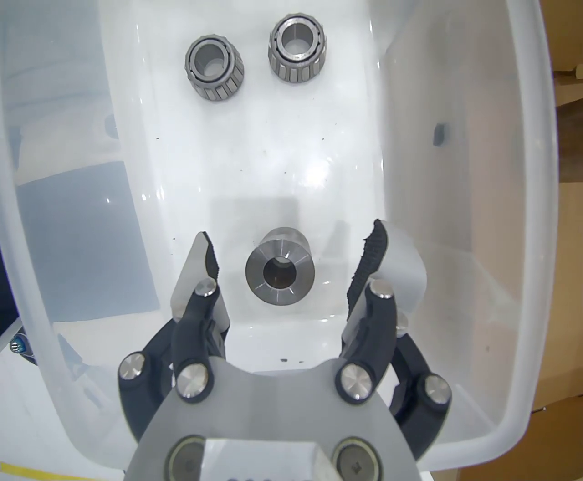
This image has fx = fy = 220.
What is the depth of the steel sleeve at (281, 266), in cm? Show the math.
Actual span ~ 3.6 cm
Opposite edges: (257, 246), (309, 290)
Span in the image = sqrt((309 - 257)**2 + (290 - 246)**2) = 68 px
Depth = focal length * actual span / span in the image = 220 * 3.6 / 68 = 11.6 cm
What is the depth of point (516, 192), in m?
0.07
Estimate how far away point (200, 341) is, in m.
0.07
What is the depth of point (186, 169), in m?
0.16
